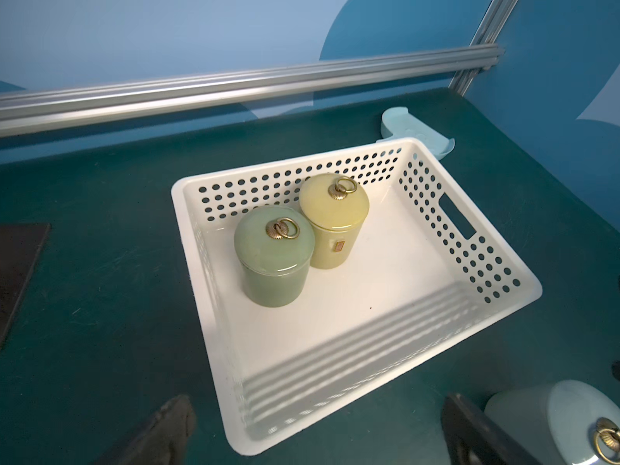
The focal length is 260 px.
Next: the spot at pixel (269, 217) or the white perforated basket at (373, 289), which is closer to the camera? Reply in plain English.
The spot at pixel (269, 217) is closest.

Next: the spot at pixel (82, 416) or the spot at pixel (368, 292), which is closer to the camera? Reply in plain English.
The spot at pixel (82, 416) is closest.

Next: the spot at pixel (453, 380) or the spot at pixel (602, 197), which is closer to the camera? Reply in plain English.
The spot at pixel (453, 380) is closest.

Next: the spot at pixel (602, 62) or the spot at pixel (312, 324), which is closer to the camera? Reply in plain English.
The spot at pixel (312, 324) is closest.

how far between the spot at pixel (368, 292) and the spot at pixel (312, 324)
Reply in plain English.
8.3 cm or so.

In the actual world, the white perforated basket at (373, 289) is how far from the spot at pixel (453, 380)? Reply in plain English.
I get 13.0 cm.

